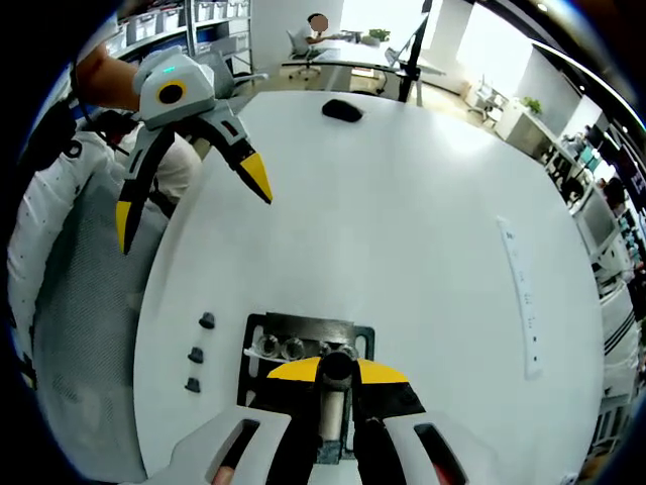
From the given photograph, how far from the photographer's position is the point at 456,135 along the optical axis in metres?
0.459

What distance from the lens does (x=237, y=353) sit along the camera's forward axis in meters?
0.198

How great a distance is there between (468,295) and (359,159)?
0.283 meters

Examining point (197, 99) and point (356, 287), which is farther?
point (356, 287)

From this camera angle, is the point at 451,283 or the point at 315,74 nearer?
the point at 451,283

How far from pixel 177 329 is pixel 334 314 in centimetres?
19.3

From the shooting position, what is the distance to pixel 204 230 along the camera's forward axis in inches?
10.19

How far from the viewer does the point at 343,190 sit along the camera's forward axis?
30.9 cm

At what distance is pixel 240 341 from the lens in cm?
20.4

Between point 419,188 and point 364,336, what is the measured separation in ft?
0.844

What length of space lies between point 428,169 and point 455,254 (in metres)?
0.184

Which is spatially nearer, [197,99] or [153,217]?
[197,99]

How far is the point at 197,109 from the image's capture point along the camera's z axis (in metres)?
0.132

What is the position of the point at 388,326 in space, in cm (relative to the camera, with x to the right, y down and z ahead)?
(6.1, 7.7, 22.6)

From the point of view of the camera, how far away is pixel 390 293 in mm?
244

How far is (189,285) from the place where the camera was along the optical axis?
0.224m

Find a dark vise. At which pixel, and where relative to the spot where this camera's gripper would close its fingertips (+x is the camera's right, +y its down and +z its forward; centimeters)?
[302,328], offset (-3.0, -0.1, 4.9)

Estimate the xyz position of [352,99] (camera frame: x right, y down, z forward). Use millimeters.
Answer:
(55, -444, 481)

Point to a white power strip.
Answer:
(521, 294)
